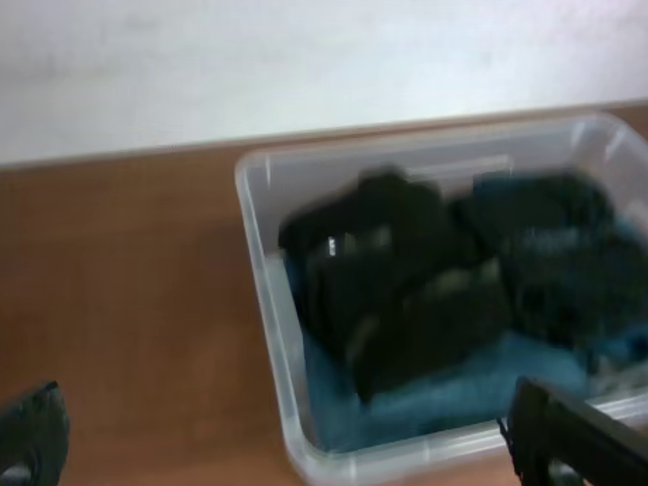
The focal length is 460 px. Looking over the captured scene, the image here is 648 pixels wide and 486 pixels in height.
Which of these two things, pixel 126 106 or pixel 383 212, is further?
pixel 126 106

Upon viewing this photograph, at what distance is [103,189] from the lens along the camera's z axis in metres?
0.567

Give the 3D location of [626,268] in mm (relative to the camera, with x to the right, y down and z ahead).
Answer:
(222, 19, 350)

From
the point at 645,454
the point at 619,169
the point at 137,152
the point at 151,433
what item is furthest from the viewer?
the point at 137,152

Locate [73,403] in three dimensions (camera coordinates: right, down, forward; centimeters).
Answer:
(-22.2, 14.3, 38.9)

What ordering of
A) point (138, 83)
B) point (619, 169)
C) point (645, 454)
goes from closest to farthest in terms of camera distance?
point (645, 454) < point (619, 169) < point (138, 83)

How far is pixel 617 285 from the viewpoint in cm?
33.9

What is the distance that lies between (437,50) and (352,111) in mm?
135

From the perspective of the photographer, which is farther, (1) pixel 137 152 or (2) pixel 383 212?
(1) pixel 137 152

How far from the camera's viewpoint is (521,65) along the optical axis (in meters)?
0.660

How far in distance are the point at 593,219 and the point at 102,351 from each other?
1.483 ft

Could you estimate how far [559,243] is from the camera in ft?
1.211

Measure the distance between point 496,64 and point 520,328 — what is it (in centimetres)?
45.0

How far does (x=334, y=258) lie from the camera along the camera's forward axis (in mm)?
367

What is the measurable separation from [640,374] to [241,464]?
0.326 metres

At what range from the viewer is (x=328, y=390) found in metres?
0.331

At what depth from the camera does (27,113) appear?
54.5 cm

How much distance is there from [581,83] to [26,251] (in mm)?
797

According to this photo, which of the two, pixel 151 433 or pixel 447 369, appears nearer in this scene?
pixel 447 369

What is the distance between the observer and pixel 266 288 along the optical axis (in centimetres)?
32.3

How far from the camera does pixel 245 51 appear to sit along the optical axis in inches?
21.71

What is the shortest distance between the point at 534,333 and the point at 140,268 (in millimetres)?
385

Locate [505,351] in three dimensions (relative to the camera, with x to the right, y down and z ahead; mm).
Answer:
(127, 77, 332)
